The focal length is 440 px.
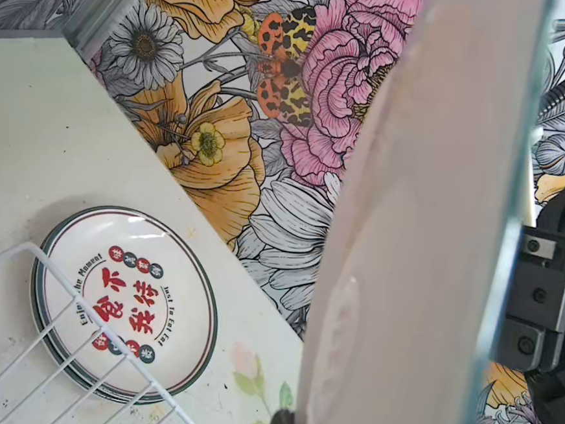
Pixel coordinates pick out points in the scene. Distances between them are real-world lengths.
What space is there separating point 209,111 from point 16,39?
0.834 ft

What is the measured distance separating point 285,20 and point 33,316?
445 millimetres

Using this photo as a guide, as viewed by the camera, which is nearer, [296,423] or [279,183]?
[296,423]

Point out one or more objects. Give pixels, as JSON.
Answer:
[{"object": "held plate", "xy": [415, 251]}]

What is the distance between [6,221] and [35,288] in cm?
7.2

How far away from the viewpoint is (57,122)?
54.5 centimetres

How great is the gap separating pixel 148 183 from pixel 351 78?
1.017 ft

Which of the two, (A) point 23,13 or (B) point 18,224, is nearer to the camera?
(B) point 18,224

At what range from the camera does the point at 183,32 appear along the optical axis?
25.62 inches

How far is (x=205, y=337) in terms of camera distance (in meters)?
0.50

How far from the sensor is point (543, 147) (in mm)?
552

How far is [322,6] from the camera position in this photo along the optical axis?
57.7 centimetres

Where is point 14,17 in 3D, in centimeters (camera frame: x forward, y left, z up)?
(58.2, 34.4, 23.6)

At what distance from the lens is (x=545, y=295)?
8.35 inches

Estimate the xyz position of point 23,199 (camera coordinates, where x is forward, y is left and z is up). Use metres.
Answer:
(0.457, 0.255, 0.013)

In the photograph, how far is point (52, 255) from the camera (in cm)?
42.9

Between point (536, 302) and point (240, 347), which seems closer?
point (536, 302)

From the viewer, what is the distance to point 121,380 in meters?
0.41
